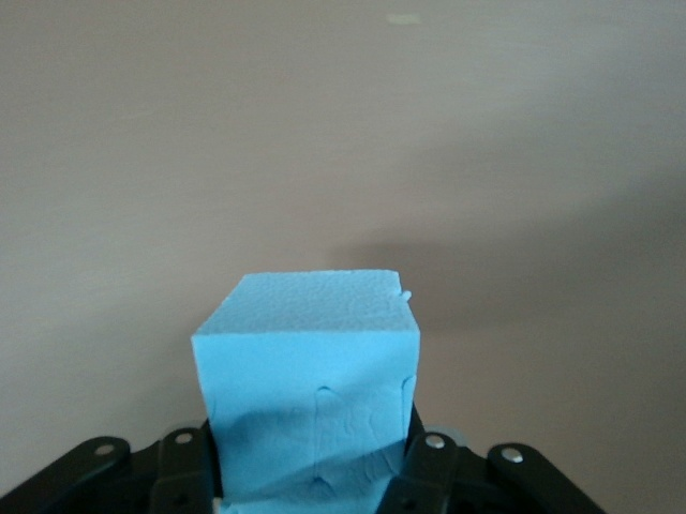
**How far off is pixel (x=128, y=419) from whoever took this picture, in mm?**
The depth is 243 mm.

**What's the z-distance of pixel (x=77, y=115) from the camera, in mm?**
I'd say 222 mm.

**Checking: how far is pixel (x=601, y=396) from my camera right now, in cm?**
Looks like 24.5 cm.

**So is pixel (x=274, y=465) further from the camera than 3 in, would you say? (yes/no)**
yes

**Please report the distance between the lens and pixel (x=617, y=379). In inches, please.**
That's 9.6 in.

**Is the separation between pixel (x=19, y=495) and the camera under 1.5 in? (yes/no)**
no

